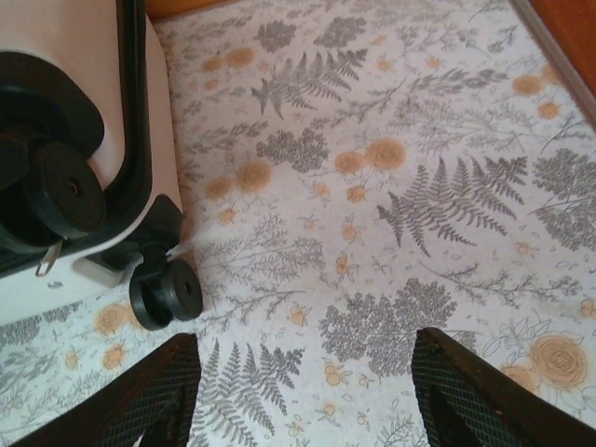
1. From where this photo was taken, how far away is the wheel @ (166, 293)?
30.4 cm.
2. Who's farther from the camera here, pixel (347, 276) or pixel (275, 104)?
Pixel (275, 104).
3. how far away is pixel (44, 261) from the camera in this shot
23.7 cm.
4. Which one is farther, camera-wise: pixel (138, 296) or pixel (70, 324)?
Pixel (70, 324).
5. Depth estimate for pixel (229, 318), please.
34.1 cm.
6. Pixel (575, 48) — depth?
40.5 cm.
